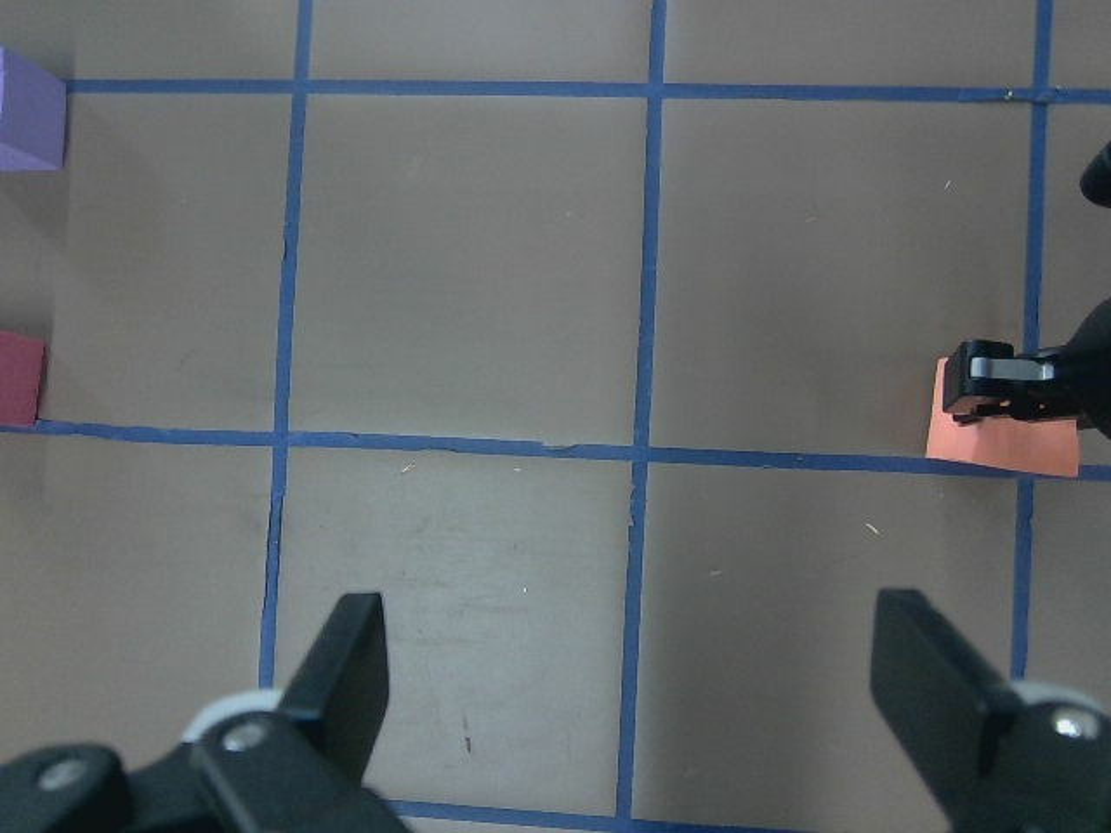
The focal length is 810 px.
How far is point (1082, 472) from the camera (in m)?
0.506
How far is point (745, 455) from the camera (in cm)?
52.1
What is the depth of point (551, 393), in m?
0.532
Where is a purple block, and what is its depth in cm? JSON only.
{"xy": [32, 96], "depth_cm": 52.9}
